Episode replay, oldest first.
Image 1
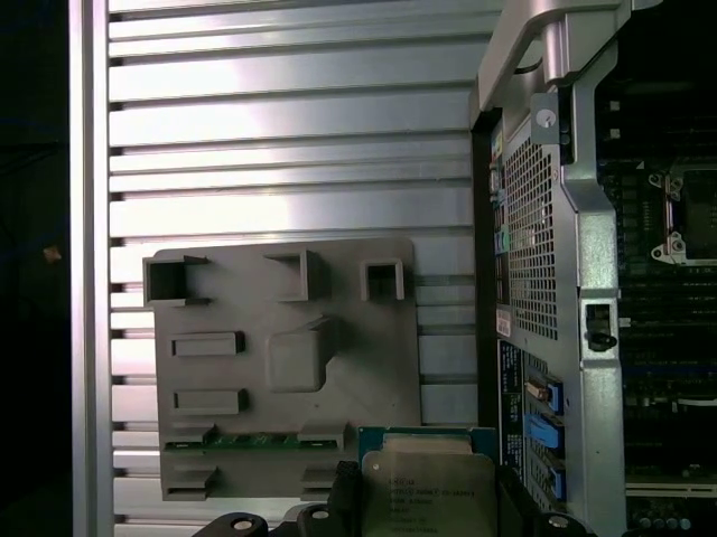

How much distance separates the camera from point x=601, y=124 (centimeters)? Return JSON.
{"answer_cm": 32.1}
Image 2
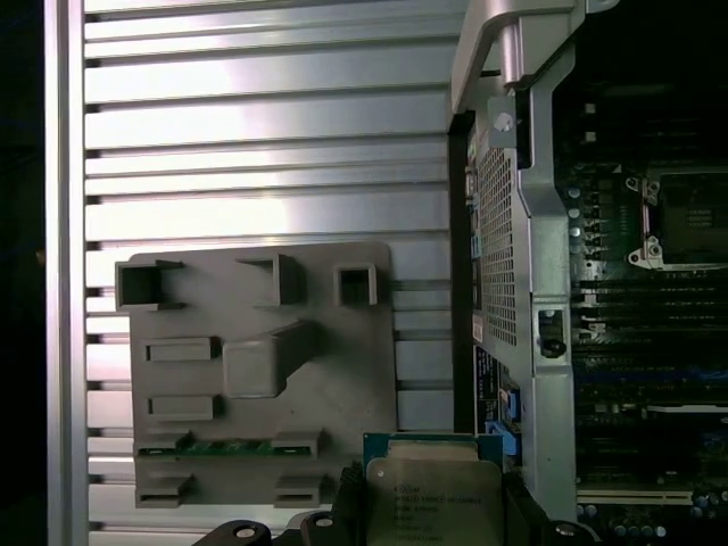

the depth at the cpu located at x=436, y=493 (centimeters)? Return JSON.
{"answer_cm": 14.0}
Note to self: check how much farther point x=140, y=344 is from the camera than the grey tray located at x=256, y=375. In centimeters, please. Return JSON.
{"answer_cm": 13.5}
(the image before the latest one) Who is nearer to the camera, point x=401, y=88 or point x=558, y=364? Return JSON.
{"answer": "point x=558, y=364"}
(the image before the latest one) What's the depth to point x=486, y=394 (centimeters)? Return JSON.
{"answer_cm": 33.0}
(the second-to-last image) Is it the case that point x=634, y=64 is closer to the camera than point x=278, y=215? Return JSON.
{"answer": true}
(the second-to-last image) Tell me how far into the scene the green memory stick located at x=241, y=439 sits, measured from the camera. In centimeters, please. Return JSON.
{"answer_cm": 35.3}
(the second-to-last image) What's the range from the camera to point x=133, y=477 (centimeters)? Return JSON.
{"answer_cm": 36.8}
